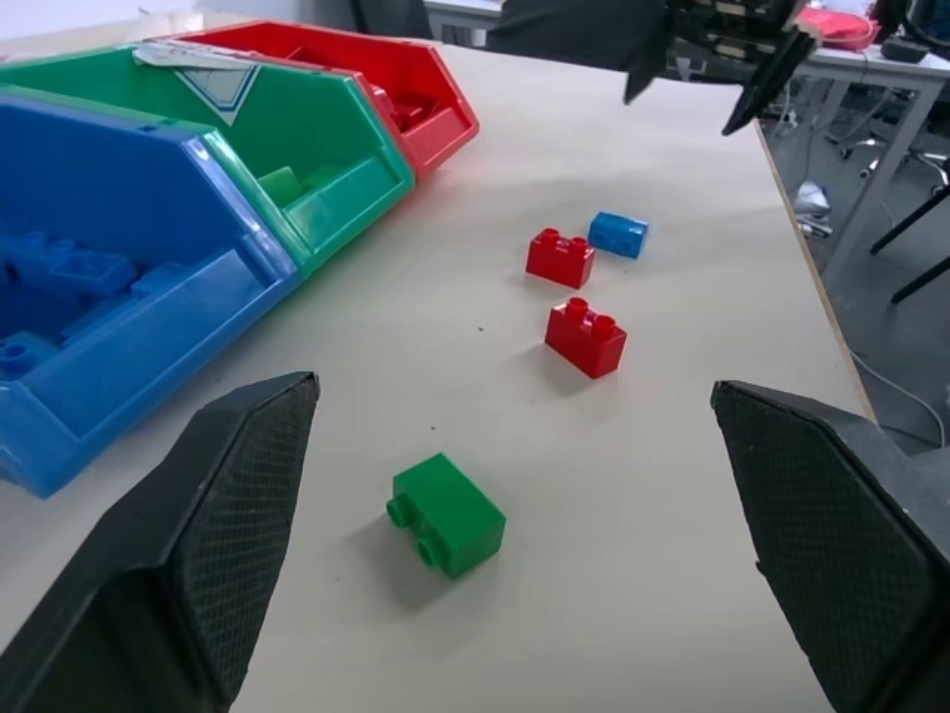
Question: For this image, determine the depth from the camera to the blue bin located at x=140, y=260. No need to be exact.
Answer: Roughly 24 cm from the viewpoint.

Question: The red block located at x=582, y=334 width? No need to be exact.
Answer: About 3 cm.

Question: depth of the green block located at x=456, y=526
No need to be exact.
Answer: Approximately 16 cm.

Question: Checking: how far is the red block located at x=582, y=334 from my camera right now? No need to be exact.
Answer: It's roughly 24 cm from the lens.

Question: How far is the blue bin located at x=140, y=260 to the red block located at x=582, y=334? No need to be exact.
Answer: That's roughly 19 cm.

